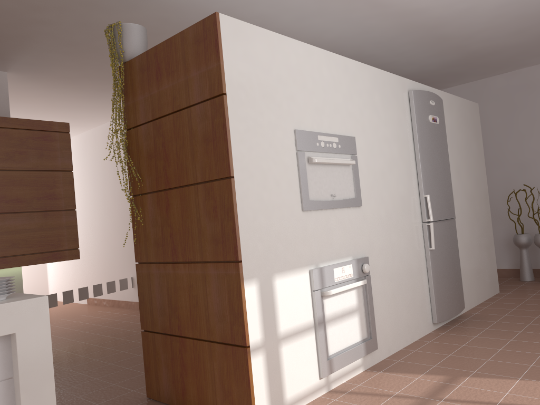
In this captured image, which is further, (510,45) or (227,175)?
(510,45)

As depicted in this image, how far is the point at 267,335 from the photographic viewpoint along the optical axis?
2.29m

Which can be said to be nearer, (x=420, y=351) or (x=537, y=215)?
(x=420, y=351)

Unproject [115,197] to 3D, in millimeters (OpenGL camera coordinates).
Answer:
(-2068, 67, -6248)

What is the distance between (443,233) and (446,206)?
24 centimetres

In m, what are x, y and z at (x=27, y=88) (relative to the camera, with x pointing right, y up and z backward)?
(-2.40, 1.12, -4.62)

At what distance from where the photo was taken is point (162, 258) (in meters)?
2.61

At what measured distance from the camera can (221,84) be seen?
2.23 metres

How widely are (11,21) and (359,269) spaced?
2.86 metres

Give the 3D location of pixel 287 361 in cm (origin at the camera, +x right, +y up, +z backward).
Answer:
(9, -81, -238)

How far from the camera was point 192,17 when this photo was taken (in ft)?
11.1

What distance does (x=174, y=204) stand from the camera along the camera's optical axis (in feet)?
8.26

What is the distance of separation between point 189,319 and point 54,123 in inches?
97.5

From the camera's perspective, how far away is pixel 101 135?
6431 millimetres

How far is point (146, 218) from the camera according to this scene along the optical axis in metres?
2.70

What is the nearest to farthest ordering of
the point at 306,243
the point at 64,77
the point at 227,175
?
the point at 227,175 < the point at 306,243 < the point at 64,77

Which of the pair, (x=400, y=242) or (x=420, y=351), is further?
(x=400, y=242)

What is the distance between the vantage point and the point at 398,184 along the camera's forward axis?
3452mm

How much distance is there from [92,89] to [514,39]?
4244 mm

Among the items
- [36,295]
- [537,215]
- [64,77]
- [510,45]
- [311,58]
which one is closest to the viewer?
[36,295]

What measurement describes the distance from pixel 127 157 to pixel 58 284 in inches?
220

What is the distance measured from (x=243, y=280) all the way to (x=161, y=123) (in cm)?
100

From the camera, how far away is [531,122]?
5561 mm
